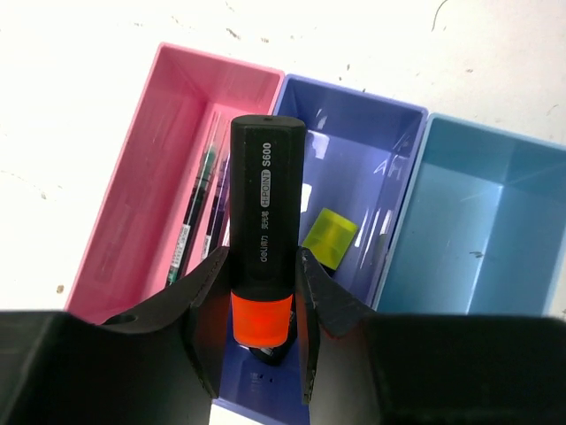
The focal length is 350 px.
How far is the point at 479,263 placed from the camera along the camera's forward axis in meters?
0.22

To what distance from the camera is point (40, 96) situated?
279 mm

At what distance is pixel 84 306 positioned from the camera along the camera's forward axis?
19.4 centimetres

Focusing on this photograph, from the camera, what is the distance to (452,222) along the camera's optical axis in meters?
0.23

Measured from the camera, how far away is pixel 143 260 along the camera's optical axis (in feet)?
0.79

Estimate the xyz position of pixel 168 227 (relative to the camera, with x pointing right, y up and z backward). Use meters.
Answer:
(-0.077, -0.009, -0.249)

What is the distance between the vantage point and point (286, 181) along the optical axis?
0.12 meters

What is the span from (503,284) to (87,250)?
229 mm

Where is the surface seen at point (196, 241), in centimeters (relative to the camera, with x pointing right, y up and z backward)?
(-5.6, -1.8, -24.5)

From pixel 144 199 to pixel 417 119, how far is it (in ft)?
0.55

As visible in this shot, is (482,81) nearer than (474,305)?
No

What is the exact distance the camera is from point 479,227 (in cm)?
22.4

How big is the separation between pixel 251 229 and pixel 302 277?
28 millimetres

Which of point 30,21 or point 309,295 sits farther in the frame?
point 30,21

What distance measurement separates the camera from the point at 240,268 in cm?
13.7

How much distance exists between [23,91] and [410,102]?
1.001 feet

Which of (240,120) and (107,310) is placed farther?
(107,310)

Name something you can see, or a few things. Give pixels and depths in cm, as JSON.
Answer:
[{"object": "dark blue tray", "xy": [370, 151], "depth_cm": 23.7}, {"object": "pink tray", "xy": [150, 194], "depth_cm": 22.6}, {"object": "orange-black marker", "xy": [263, 221], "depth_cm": 12.8}, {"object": "light blue tray", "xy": [477, 230], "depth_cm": 22.4}, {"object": "yellow marker", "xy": [329, 235], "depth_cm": 21.9}]
